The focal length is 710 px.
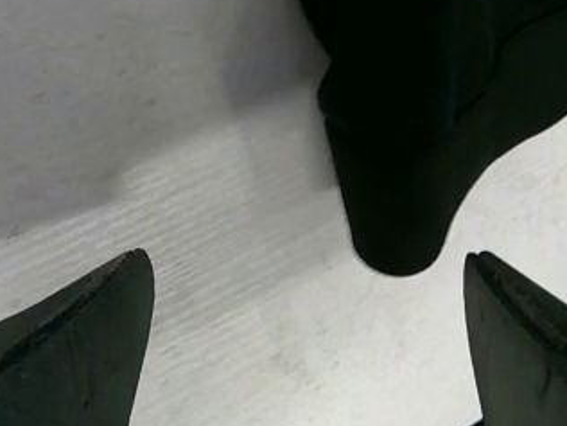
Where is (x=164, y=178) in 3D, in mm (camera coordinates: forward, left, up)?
(171, 28, 8)

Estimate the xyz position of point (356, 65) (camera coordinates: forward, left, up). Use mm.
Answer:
(162, -17, 34)

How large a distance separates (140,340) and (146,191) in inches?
1.61

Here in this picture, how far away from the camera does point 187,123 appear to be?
16.5cm

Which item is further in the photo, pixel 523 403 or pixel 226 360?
pixel 226 360

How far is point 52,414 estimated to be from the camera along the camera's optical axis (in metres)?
0.100

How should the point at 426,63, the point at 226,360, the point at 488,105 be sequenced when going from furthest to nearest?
1. the point at 226,360
2. the point at 488,105
3. the point at 426,63

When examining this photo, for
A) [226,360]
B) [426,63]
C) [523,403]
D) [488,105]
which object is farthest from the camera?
[226,360]

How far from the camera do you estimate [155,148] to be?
0.542 feet

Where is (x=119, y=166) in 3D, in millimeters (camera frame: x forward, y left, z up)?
(164, 37, 11)

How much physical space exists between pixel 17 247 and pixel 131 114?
4.1cm

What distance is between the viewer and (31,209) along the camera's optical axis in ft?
0.529

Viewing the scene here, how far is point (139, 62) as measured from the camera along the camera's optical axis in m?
0.152

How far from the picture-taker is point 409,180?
17.5cm

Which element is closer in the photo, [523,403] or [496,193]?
[523,403]

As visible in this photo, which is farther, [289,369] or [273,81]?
[289,369]

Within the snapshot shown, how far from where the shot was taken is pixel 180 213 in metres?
0.178

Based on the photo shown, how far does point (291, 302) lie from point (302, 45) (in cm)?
8.2

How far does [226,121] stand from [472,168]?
7.5cm

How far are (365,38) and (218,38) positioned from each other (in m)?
0.033

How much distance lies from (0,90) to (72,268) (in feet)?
0.162

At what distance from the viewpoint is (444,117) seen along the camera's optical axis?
17.0cm

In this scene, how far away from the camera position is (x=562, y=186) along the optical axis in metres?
0.235
